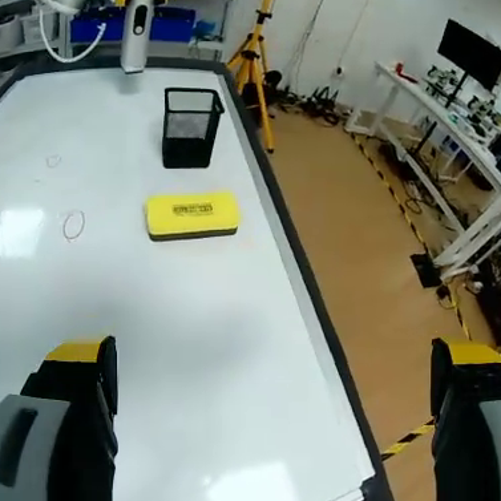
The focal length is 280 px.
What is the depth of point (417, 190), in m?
2.231
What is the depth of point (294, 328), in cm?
28.5
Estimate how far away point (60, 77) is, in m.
0.478
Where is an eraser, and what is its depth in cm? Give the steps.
Pixel: (192, 215)
Edge pixels: (145, 218), (238, 213)
Size in pixels = sqrt((238 - 145)**2 + (218 - 213)**2) = 93 px
Physical size ~ 10.9 cm
Depth = focal length * physical size / size in pixels = 280 * 10.9 / 93 = 32.8 cm
